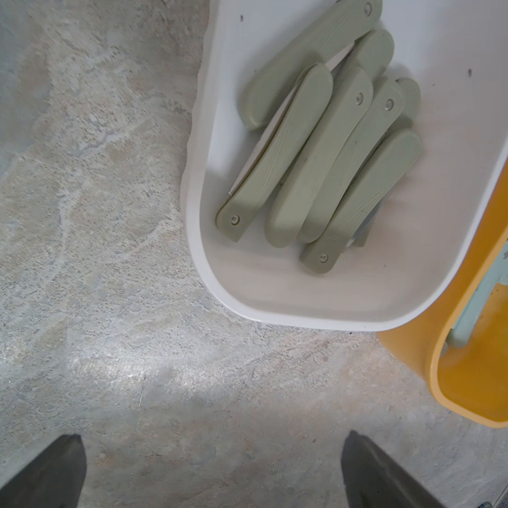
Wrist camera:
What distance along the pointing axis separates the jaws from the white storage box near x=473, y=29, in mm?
152 mm.
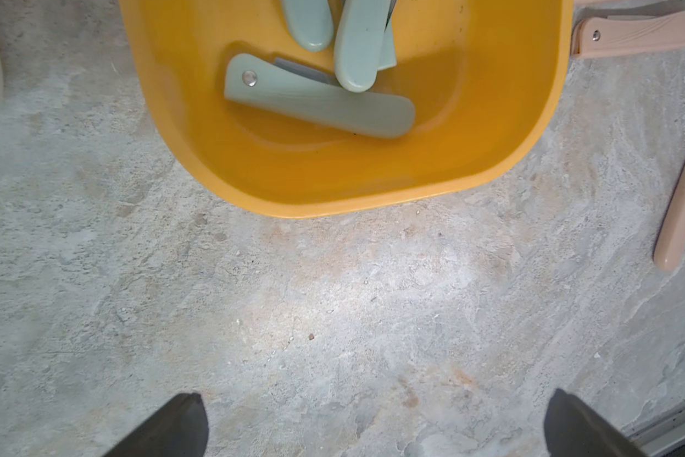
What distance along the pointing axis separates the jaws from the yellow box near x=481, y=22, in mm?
152 mm.
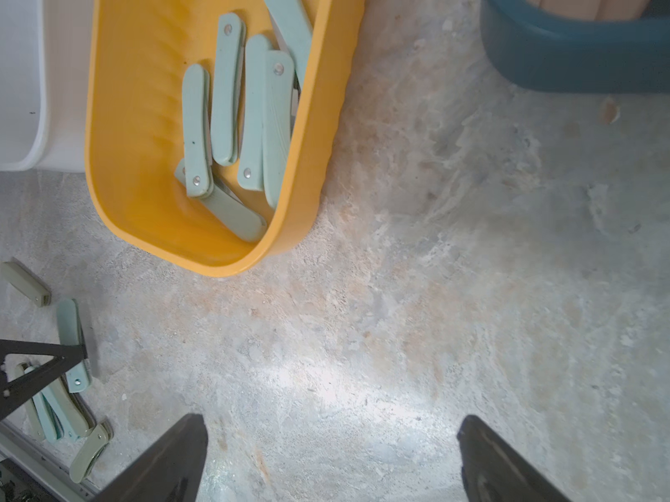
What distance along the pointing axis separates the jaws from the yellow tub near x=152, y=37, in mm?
189 mm.
